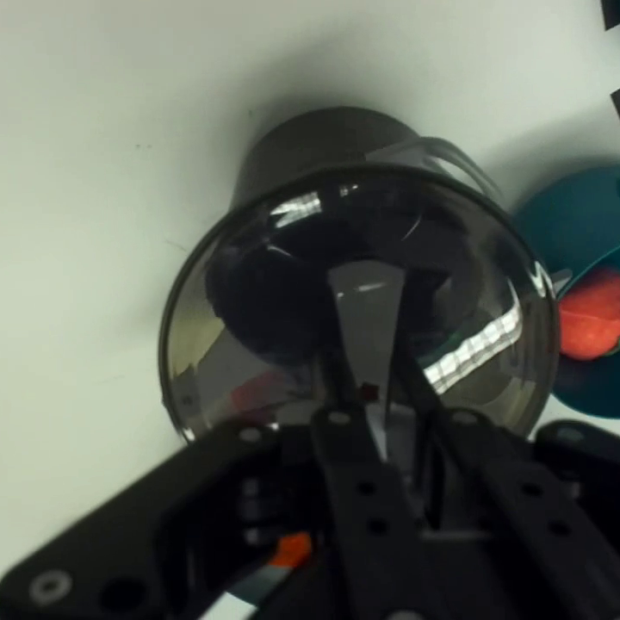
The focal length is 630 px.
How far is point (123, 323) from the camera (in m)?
0.390
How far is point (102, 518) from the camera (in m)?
0.098
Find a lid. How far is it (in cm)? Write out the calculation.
Position in the image: (374, 252)
Endpoints: (167, 304), (552, 297)
Apparent size = √((552 − 167)² + (304 − 297)²) = 385 px
Real size ≈ 11.4 cm
Distance from the camera = focal length × real size / apparent size = 630 × 11.4 / 385 = 18.7 cm
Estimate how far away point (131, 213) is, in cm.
34.8
